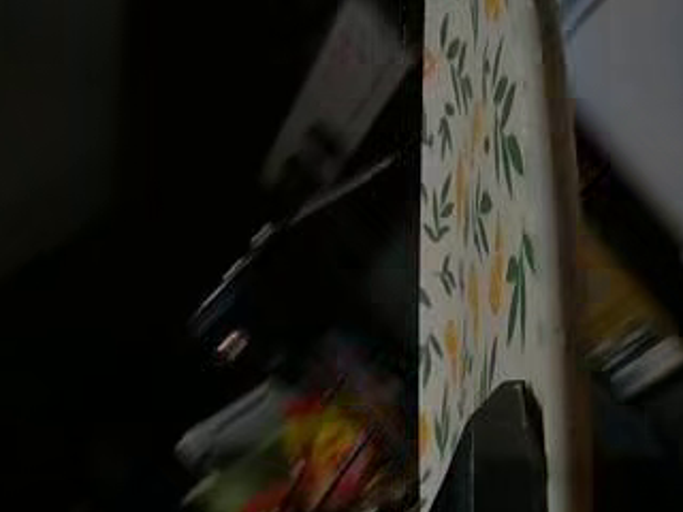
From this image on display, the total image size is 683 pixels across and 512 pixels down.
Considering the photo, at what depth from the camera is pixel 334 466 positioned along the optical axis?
88.1 cm

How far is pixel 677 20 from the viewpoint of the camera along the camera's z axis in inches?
9.69

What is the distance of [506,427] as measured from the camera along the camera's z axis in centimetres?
7.9

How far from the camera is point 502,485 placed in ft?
0.230

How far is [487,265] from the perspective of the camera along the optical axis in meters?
0.134

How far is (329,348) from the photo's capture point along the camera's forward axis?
57.0 cm

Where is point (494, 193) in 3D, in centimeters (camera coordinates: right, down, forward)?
(2.3, -1.0, 12.9)

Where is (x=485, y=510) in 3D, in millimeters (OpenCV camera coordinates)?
(12, 20, 68)

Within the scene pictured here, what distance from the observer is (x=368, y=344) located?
57.3 cm

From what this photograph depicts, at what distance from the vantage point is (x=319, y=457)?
906mm

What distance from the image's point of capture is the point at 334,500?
0.849 metres

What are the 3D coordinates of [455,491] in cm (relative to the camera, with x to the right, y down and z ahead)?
(1.0, 2.1, 7.4)
